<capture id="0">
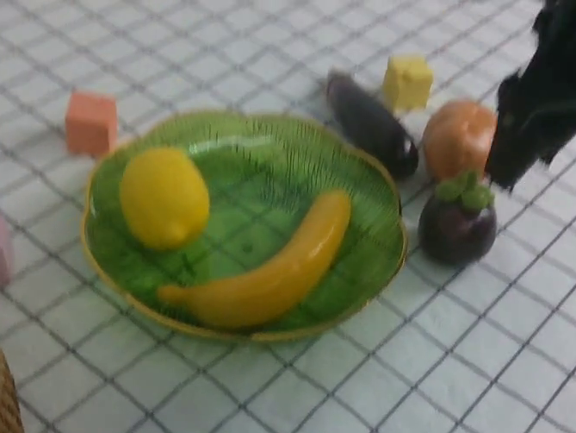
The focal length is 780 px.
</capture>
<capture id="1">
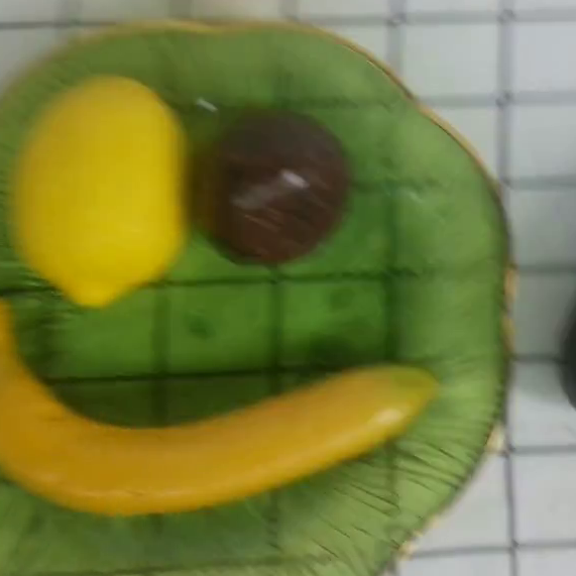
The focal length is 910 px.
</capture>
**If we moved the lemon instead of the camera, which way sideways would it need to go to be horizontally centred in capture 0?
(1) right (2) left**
1

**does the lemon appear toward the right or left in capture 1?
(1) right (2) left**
2

